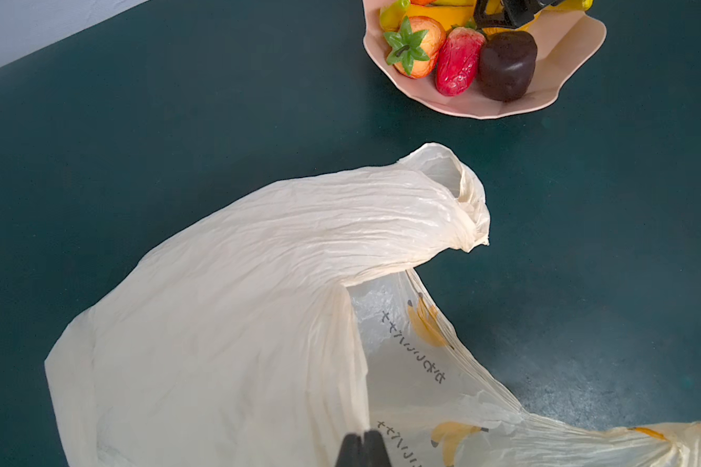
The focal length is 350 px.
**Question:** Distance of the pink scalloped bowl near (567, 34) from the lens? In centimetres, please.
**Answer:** It's about 36.9 centimetres away.

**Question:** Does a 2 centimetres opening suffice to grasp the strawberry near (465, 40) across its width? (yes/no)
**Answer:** No

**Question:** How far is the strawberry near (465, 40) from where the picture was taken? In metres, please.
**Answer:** Depth: 0.356 metres.

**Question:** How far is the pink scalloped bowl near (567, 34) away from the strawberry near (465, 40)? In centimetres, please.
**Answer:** Close to 11.1 centimetres.

